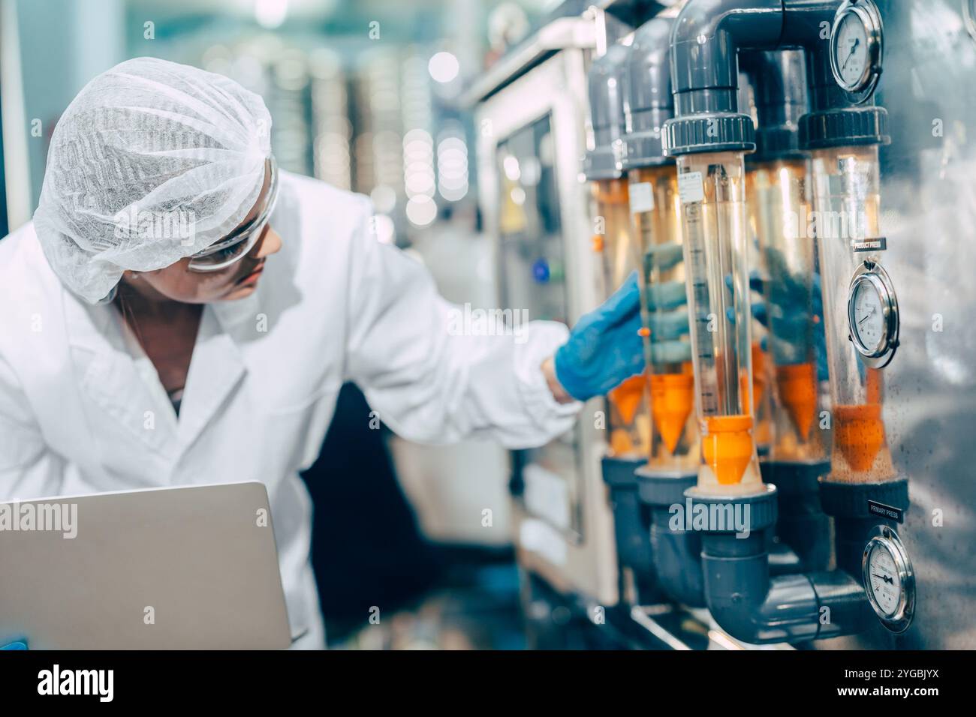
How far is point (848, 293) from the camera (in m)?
0.993
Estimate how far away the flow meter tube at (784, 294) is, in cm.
107.4
